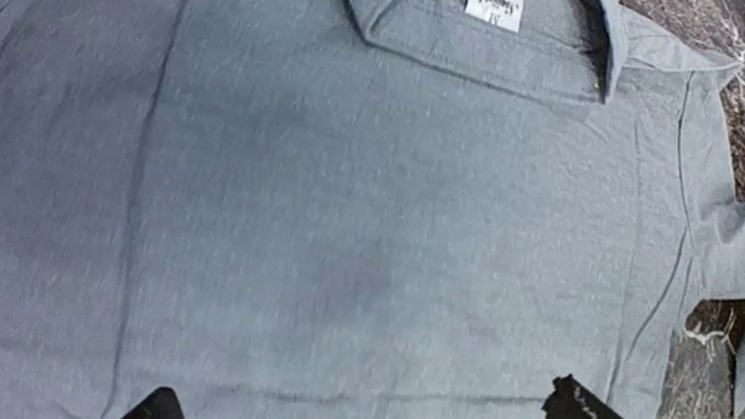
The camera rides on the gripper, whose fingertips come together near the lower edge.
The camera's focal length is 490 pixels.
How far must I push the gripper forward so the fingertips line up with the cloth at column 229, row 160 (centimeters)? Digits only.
10.7
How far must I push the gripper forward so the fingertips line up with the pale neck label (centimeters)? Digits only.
17.9
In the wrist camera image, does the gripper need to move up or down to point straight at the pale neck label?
up
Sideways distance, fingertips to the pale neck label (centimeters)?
right by 6.7
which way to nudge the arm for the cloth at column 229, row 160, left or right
left
